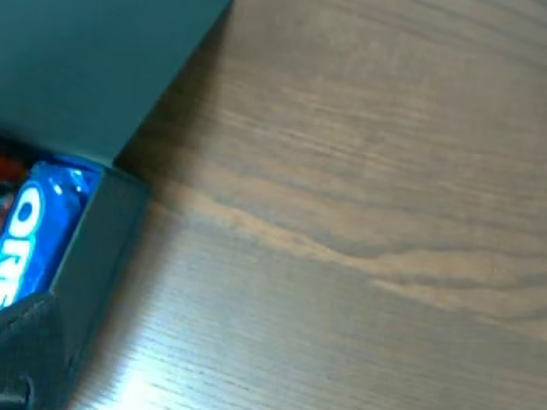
**How far to the left or right of where the gripper is pointing is the blue Oreo pack at <56, 187>? Reply in plain English.**
Roughly 16.2 centimetres left.

**Along the approach direction, how far must the gripper still advance to reach the blue Oreo pack at <56, 187>? Reply in plain English.**
About 21.1 centimetres.

